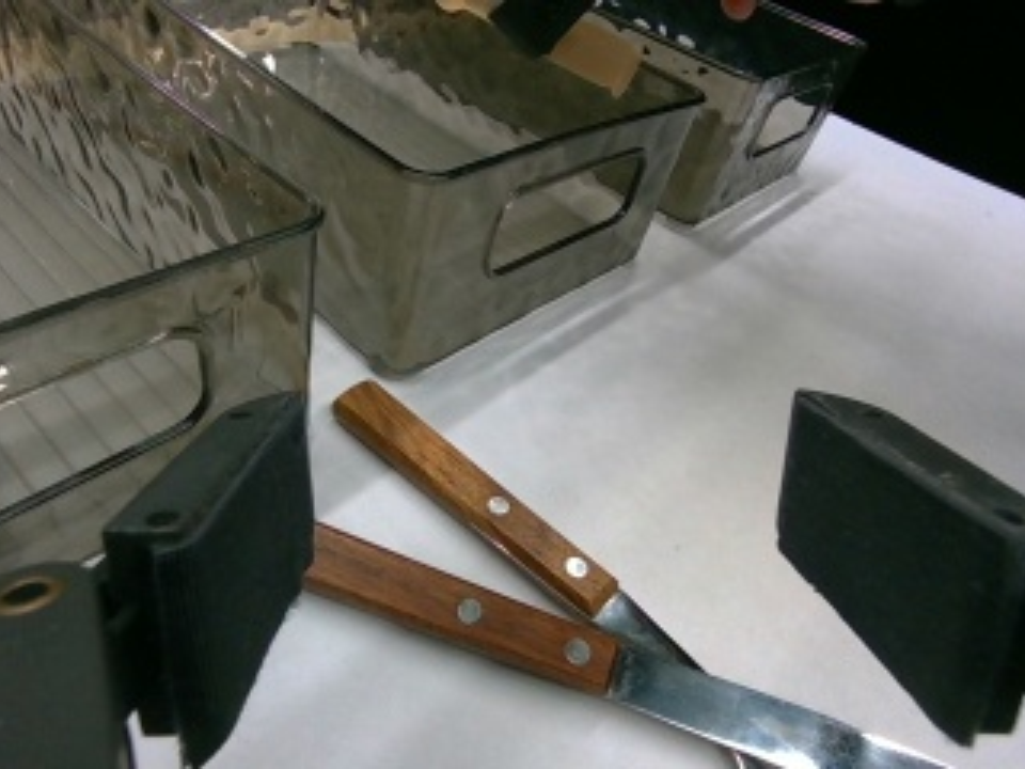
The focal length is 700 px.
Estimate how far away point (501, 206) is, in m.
0.21
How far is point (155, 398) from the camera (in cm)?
20.3
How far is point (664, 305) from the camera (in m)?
0.30
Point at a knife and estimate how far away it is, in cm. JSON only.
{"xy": [360, 575], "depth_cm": 16.8}
